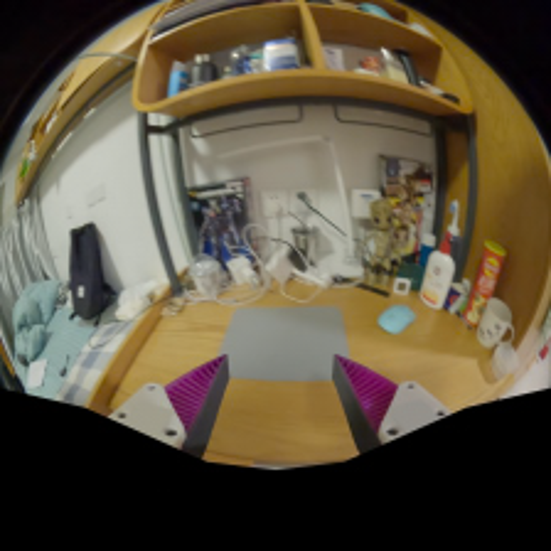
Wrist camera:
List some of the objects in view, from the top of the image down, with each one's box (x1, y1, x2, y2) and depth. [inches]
white lotion bottle: [421, 202, 458, 310], 16.1 in
blue bottle: [418, 234, 435, 268], 21.4 in
blue computer mouse: [379, 305, 416, 335], 16.2 in
gray mat: [221, 307, 349, 381], 17.4 in

